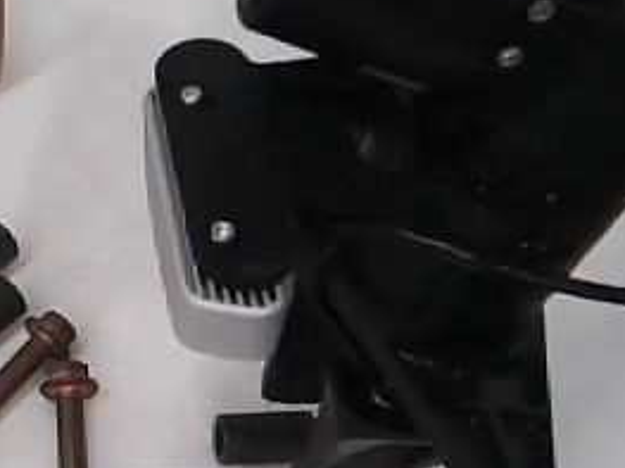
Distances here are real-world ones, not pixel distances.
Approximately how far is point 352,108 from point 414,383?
60 millimetres

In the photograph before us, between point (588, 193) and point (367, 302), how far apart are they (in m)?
0.051

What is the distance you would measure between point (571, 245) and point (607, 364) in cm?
23.5

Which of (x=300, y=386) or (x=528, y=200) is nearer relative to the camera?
(x=528, y=200)

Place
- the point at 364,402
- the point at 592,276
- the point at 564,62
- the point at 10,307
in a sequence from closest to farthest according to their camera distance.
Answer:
the point at 564,62 → the point at 364,402 → the point at 10,307 → the point at 592,276

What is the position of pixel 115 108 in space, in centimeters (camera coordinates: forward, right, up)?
(48.4, -8.2, 5.3)

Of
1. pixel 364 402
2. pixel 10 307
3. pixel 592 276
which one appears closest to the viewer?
pixel 364 402

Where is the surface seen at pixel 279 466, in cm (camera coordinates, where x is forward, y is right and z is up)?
(41.4, -1.2, -8.2)

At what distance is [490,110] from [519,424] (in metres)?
0.071

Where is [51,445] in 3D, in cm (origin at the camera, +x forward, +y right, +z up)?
(39.4, -8.9, -7.3)

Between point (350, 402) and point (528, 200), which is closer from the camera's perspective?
point (528, 200)

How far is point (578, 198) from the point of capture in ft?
0.790

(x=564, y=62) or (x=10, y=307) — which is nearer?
(x=564, y=62)

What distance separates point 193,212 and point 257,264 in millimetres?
16

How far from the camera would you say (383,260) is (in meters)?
0.250

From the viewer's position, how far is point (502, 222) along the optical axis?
0.807 feet

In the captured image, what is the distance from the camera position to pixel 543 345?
0.276m

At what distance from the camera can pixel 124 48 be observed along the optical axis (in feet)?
1.653

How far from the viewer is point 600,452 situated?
0.450 meters

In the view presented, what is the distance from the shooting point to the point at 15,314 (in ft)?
1.327

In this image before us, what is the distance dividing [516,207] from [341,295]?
42mm

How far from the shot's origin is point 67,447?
1.252 ft

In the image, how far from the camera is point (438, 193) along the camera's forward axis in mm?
245
